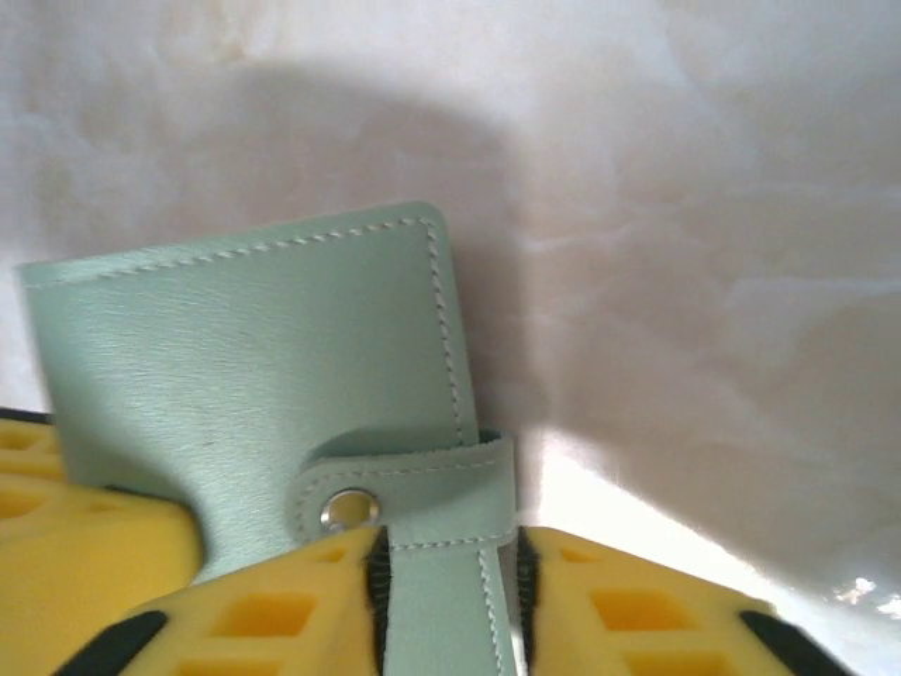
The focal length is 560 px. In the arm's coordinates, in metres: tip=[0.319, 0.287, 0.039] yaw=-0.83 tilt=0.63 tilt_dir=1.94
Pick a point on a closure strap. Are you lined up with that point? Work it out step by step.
Closure strap: pixel (424, 483)
Where the gripper would land if lowered straight down: (489, 522)
Error right in the picture: about -0.009 m
Error up in the picture: about 0.008 m
Picture right, in the arm's axes = (cos(yaw), sin(yaw)) = (cos(-0.83), sin(-0.83)) = (0.675, -0.738)
Picture up, in the arm's axes = (-sin(yaw), cos(yaw)) = (0.738, 0.675)
Move = error right * picture right + error up * picture up = -0.009 * (0.675, -0.738) + 0.008 * (0.738, 0.675) = (0.000, 0.012) m
Target = tip + move = (0.319, 0.287) + (0.000, 0.012) = (0.319, 0.299) m
Distance to move = sqrt(0.000^2 + 0.012^2) = 0.012 m
Lined up (within 0.02 m)? 0.012 < 0.02, so yes
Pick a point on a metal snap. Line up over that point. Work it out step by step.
Metal snap: pixel (348, 511)
Where the gripper would land if lowered straight down: (489, 522)
Error right in the picture: about -0.020 m
Error up in the picture: about 0.003 m
Picture right, in the arm's axes = (cos(yaw), sin(yaw)) = (cos(-0.83), sin(-0.83)) = (0.675, -0.738)
Picture up, in the arm's axes = (-sin(yaw), cos(yaw)) = (0.738, 0.675)
Move = error right * picture right + error up * picture up = -0.020 * (0.675, -0.738) + 0.003 * (0.738, 0.675) = (-0.011, 0.017) m
Target = tip + move = (0.319, 0.287) + (-0.011, 0.017) = (0.308, 0.304) m
Distance to move = sqrt((-0.011)^2 + 0.017^2) = 0.02025 m
Lined up already (within 0.02 m)? 0.02025 >= 0.02, so no
